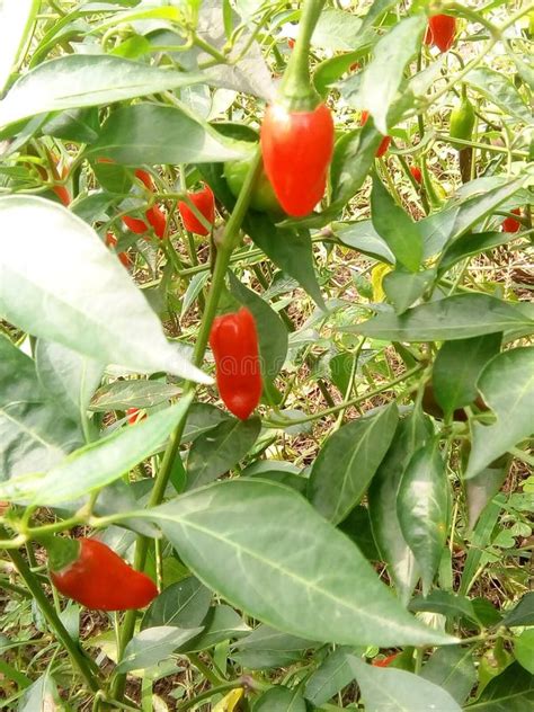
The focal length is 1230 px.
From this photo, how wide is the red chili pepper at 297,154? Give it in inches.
About 1 in, judging by the image.
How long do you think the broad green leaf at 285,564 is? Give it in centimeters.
10 cm, roughly.
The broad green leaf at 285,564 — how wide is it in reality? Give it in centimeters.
It's about 4 cm across.
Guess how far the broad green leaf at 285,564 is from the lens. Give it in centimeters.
The camera is 37 cm from the broad green leaf at 285,564.
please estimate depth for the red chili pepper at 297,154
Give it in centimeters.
Roughly 40 cm.
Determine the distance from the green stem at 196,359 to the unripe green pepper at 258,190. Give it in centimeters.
It comes to 8 cm.
